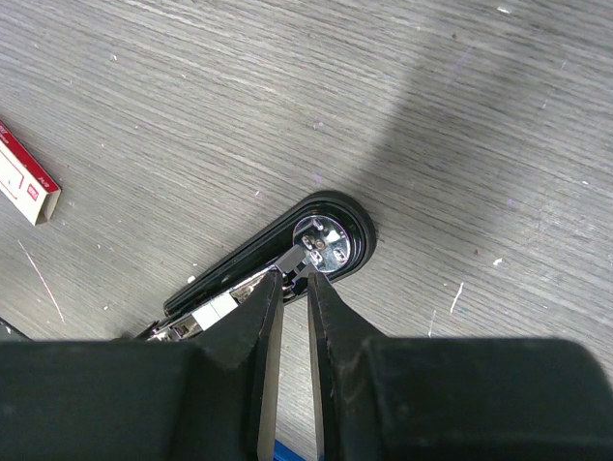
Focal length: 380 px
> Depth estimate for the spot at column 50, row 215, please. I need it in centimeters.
27.2 centimeters
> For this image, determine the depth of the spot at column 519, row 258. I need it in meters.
0.152 meters
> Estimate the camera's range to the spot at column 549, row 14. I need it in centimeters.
12.0 centimeters
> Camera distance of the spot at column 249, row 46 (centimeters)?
16.4 centimeters
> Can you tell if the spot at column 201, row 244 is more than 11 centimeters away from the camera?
yes
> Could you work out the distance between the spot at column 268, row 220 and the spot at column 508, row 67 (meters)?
0.121 meters
